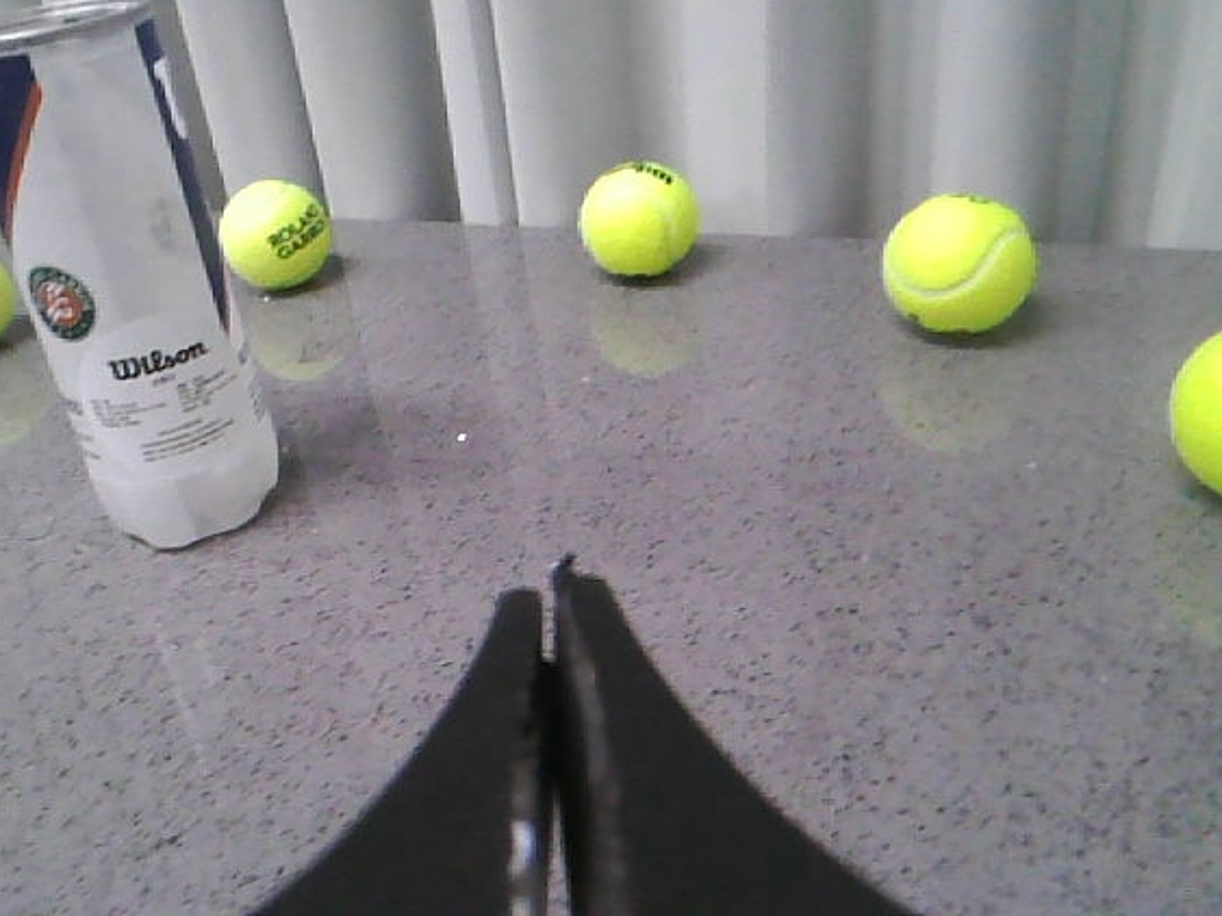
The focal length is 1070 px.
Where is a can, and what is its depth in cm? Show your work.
Pixel: (57, 85)
Endpoints: (24, 302), (213, 236)
Size in pixels = √((213 − 24)² + (302 − 236)²) = 200 px
Real size ≈ 6.9 cm
Distance from the camera = focal length × real size / size in pixels = 1070 × 6.9 / 200 = 36.9 cm
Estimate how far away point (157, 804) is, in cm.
32.4
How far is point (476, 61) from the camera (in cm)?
68.1
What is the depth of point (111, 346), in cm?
38.7
